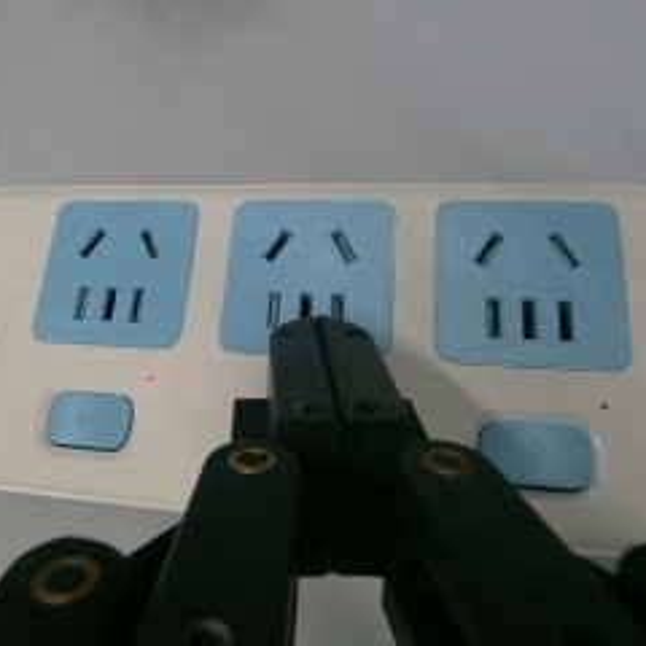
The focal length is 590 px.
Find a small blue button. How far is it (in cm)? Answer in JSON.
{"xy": [90, 415], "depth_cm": 11.7}
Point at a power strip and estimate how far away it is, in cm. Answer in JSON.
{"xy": [106, 294], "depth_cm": 12.5}
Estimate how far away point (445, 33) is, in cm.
16.5
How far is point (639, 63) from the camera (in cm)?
15.0
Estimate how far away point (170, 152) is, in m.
0.17
